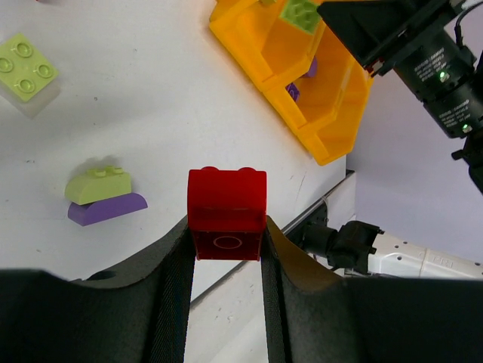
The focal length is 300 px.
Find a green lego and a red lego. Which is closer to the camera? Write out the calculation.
Green lego: at (26, 67), depth ≈ 19.3 cm
Red lego: at (227, 212), depth ≈ 11.6 cm
Depths: 11.6 < 19.3
Closer: red lego
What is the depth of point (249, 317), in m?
0.53
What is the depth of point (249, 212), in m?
0.12
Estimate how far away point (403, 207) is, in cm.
76.5
